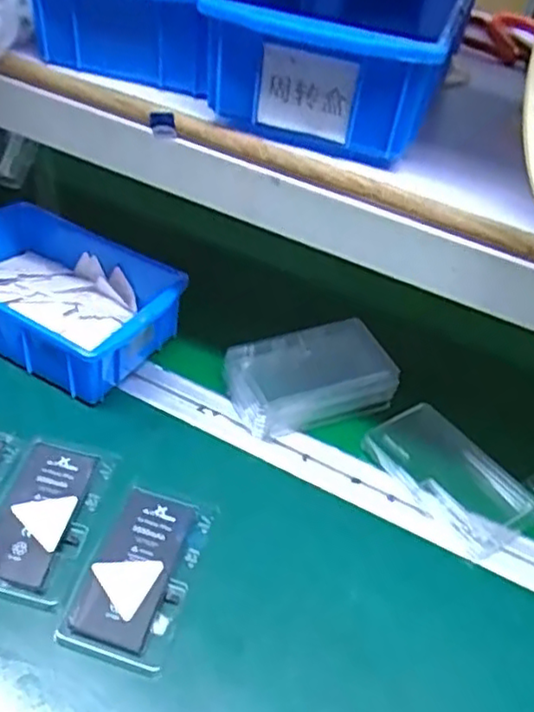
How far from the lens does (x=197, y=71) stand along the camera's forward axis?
1.382 feet

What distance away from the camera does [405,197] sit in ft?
1.293

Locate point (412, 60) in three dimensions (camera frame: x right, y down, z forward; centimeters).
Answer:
(6.9, -14.2, 35.3)

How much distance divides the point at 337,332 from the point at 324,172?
0.701 feet

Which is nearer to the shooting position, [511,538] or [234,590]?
[234,590]

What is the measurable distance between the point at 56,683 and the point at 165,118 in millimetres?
361

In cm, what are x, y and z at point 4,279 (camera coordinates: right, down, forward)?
(-24.2, -7.0, 61.9)

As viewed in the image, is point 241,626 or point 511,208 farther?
point 511,208

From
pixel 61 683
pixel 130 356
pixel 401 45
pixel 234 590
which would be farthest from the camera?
pixel 130 356

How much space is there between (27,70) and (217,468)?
311mm

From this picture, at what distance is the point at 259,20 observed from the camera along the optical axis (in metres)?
0.373

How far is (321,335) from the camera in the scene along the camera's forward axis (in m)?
0.606

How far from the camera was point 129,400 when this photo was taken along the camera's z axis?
564mm

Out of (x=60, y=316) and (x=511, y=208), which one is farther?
(x=60, y=316)

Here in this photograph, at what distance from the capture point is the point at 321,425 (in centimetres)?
56.6

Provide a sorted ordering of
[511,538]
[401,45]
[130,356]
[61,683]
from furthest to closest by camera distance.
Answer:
[130,356], [511,538], [61,683], [401,45]

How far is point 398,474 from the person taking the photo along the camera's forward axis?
54.0 centimetres

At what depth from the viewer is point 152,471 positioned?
502 mm

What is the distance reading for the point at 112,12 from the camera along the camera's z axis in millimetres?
416

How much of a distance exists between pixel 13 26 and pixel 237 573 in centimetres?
38.8

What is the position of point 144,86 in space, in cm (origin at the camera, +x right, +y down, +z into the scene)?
(-8.0, -17.1, 45.0)

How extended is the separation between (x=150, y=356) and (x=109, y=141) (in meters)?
0.200

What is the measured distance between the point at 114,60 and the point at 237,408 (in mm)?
279
